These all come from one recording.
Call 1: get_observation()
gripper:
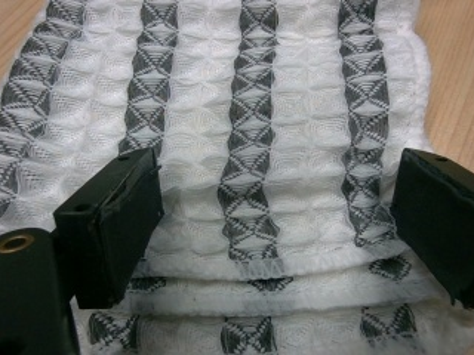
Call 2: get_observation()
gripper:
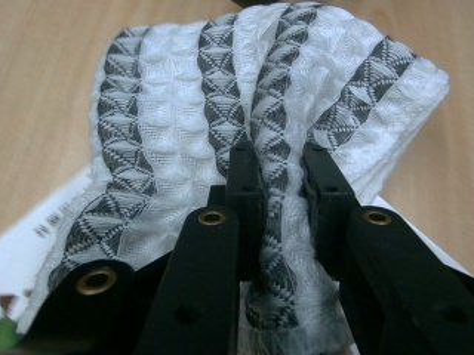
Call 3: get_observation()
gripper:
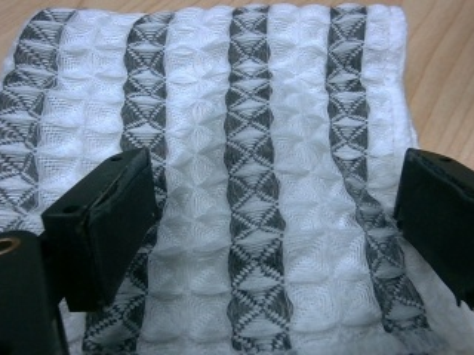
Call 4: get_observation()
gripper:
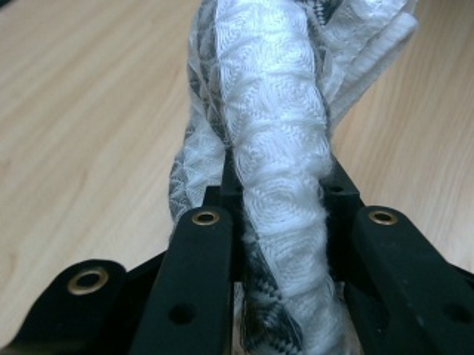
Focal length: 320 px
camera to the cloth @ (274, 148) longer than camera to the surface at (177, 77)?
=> No.
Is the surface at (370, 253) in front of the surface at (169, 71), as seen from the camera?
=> Yes.
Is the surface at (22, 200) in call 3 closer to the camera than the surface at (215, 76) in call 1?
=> Yes.
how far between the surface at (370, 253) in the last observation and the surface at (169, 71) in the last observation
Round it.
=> About 24 cm.
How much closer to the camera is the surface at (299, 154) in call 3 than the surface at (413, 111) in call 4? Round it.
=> 10 cm.
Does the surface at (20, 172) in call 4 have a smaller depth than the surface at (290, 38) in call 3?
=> No.
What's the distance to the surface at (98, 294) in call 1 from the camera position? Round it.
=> About 7 cm.
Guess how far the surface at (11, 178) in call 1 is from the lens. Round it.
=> About 10 cm.
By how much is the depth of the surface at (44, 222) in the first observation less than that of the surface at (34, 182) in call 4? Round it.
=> 13 cm.
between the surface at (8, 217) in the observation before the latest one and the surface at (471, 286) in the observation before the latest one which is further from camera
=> The surface at (8, 217) in the observation before the latest one.
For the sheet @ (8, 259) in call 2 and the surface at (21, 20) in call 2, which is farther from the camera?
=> The surface at (21, 20) in call 2.
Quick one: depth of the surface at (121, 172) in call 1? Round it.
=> About 8 cm.
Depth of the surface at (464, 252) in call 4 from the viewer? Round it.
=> About 16 cm.
